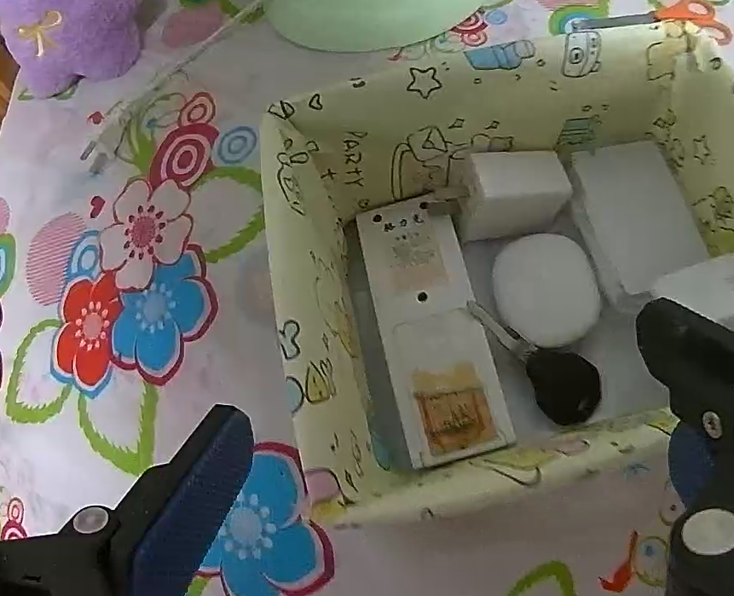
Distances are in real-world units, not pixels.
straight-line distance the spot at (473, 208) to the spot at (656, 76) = 108 mm.
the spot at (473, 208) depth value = 228 mm.
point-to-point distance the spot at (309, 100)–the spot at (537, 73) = 93 mm.
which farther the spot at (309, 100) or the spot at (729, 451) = The spot at (309, 100).
